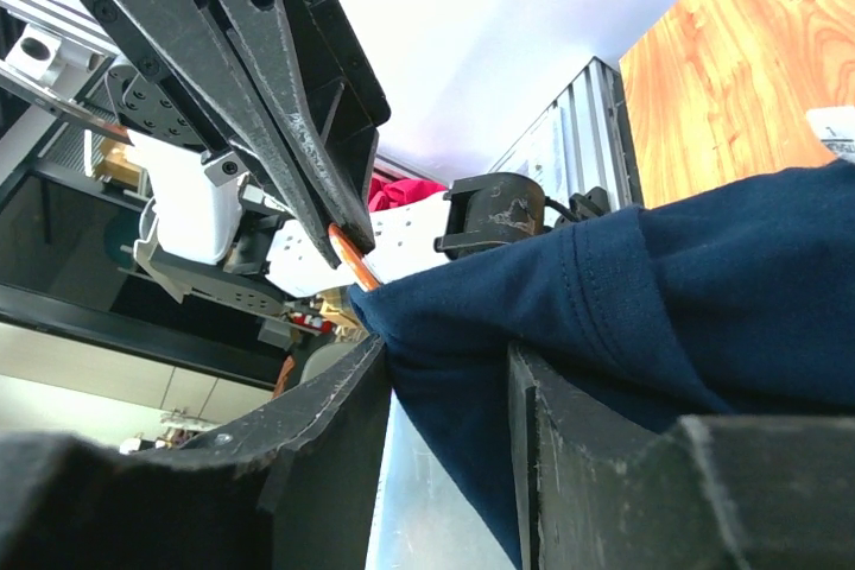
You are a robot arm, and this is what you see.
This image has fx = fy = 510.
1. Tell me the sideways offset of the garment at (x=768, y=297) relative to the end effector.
right 8.1 cm
